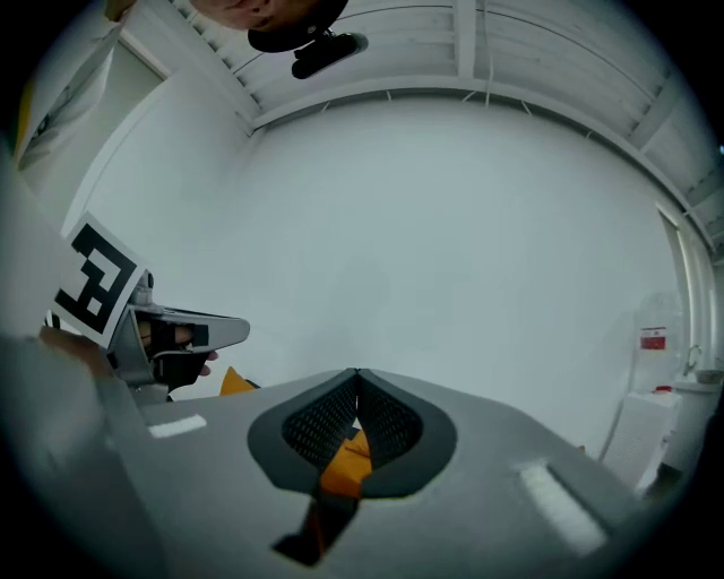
farther object (the point at (377, 152) | the point at (273, 189)) ... the point at (273, 189)
the point at (450, 148) depth value ... 69.2 centimetres
viewer distance to the point at (436, 308) ... 57.8 centimetres
extra camera distance the point at (266, 221) compared to the point at (296, 277) ... 15.1 centimetres
